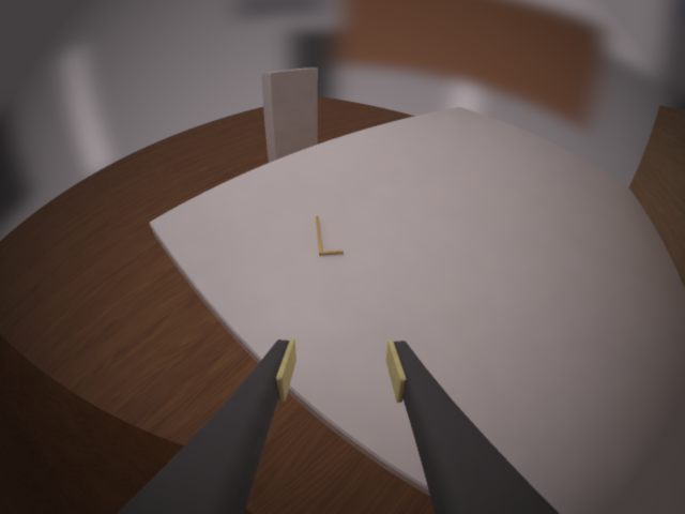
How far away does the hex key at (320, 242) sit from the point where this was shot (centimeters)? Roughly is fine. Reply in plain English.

The z-distance from the camera to the hex key at (320, 242) is 31 cm.

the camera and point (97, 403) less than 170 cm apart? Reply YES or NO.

YES.

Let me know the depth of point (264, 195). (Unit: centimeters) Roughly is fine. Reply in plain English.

The distance from the camera to point (264, 195) is 39 cm.

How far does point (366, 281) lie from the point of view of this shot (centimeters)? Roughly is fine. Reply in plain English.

The depth of point (366, 281) is 27 cm.

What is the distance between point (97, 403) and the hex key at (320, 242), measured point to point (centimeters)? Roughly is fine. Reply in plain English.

Measured in 3D, the distance from point (97, 403) to the hex key at (320, 242) is 140 cm.

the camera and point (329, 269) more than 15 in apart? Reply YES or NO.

NO.

